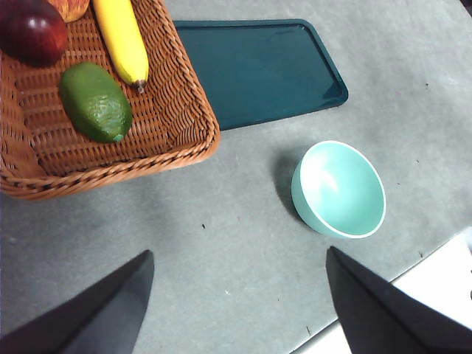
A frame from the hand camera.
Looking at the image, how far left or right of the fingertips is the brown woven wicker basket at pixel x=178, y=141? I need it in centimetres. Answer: left: 7.1 cm
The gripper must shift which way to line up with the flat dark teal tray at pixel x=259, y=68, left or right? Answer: right
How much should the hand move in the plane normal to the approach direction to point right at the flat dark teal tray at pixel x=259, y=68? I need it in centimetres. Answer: right: 2.5 cm, up: 4.9 cm
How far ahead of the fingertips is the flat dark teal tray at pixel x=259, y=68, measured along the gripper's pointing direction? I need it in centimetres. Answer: about 41.0 cm
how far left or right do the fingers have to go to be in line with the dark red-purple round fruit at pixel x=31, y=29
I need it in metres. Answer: left: 0.189 m
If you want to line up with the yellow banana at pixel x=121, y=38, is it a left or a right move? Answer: left
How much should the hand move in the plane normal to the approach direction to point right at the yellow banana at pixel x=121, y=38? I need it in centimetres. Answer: left: 12.8 cm, up: 8.4 cm
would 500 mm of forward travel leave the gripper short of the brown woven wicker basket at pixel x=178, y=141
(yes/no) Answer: no
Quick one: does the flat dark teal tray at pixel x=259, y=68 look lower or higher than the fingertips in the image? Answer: higher
